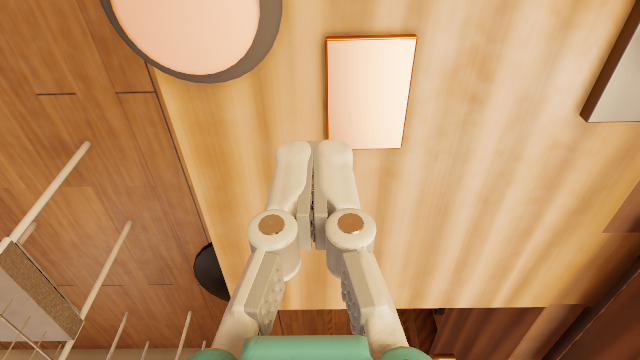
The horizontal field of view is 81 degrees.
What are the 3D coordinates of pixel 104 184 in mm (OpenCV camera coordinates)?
(-852, 18, 1484)

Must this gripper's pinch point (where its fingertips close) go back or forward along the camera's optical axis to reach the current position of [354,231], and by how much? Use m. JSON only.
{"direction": "back", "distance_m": 0.029}

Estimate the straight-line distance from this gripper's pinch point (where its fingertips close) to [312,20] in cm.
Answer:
15.5

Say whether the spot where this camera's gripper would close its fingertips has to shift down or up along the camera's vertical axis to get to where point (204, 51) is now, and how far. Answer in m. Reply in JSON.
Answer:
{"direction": "up", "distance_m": 0.078}

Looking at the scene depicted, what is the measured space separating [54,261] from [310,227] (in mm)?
2180

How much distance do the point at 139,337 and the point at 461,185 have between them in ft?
8.398

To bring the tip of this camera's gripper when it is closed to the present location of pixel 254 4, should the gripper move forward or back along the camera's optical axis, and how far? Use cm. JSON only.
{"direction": "forward", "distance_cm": 9.3}

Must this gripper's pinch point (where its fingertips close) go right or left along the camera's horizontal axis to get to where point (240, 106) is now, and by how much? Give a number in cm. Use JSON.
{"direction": "left", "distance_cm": 5.7}

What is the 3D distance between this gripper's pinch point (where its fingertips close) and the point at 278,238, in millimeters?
33

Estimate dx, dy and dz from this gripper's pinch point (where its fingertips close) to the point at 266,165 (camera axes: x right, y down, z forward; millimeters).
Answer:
(-43, -12, 197)

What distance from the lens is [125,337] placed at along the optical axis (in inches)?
92.17

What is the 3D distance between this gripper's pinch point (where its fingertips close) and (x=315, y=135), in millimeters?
180

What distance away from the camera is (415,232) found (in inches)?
14.73

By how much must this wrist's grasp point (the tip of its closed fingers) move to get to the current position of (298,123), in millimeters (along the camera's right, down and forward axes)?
(-15, -43, 169)

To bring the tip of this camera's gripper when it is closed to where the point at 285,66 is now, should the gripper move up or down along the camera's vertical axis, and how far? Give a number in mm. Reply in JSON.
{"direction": "up", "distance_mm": 78}

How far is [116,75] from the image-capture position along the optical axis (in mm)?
1177

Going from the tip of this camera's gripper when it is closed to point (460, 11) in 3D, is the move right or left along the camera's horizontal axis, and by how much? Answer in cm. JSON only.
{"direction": "right", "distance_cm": 9.0}

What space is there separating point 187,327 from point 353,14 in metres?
2.174

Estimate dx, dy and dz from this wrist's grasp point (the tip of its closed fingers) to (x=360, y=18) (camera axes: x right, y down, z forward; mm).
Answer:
(28, -102, 117)

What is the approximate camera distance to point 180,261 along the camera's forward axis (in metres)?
1.817
